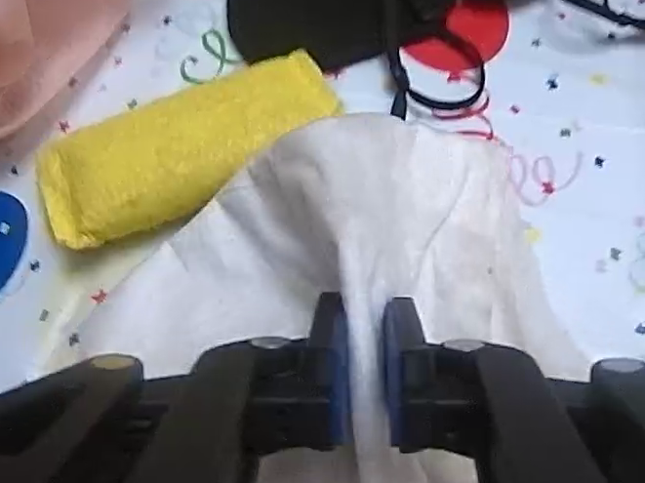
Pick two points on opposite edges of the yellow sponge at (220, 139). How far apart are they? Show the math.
Real size ≈ 8.9 cm
Opposite edges: (45, 206), (336, 96)
Size in the image = √((336 − 45)² + (206 − 96)²) = 311 px
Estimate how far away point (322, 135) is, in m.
0.159
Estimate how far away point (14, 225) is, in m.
0.201
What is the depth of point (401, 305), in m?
0.135
